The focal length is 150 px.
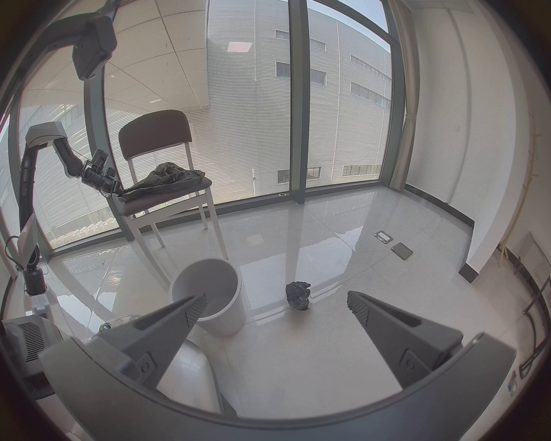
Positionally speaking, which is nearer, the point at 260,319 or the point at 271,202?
the point at 260,319

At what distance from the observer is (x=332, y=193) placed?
1.51 metres

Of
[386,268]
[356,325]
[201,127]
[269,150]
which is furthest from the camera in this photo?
[269,150]

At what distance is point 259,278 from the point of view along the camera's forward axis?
691 millimetres

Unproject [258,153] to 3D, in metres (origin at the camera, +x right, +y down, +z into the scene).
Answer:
(-0.126, -0.548, 1.137)

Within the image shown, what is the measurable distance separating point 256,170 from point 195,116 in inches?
24.67

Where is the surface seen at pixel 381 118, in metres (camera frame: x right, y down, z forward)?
(1.302, -1.251, 1.325)

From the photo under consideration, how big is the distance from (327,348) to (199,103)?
1499mm

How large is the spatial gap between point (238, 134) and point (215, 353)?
1282 mm

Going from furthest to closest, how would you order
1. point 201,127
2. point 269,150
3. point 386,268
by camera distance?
point 269,150
point 201,127
point 386,268

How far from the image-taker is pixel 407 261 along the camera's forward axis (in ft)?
2.27

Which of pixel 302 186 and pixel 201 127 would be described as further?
pixel 302 186

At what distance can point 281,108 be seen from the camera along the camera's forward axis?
99.8cm

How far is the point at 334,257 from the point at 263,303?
45.3 centimetres

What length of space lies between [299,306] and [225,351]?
32.5 cm

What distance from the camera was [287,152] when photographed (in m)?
1.22

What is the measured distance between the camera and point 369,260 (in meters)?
0.74

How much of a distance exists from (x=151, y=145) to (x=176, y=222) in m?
0.65

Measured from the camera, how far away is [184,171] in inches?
20.67

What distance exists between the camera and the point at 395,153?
4.898 feet

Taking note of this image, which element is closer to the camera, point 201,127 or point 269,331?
point 269,331

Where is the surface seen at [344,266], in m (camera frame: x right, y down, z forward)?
(0.370, 0.241, 0.722)

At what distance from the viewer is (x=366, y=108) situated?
1.20m
